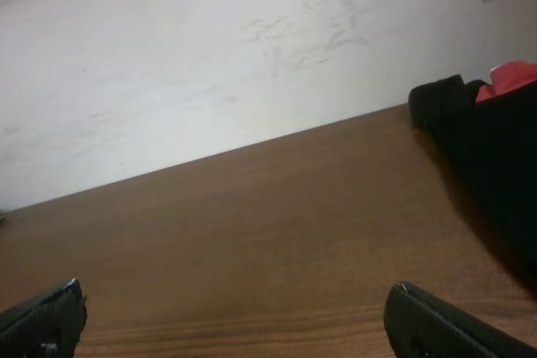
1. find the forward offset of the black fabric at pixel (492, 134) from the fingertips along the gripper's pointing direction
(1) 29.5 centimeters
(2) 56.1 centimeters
1
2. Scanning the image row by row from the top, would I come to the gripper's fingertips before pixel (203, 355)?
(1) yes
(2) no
1
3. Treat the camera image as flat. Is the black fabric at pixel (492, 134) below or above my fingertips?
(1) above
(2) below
1
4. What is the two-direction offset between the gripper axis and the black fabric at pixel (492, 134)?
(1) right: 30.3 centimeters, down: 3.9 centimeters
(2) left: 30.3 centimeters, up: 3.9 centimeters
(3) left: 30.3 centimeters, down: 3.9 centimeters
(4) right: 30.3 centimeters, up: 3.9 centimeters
1
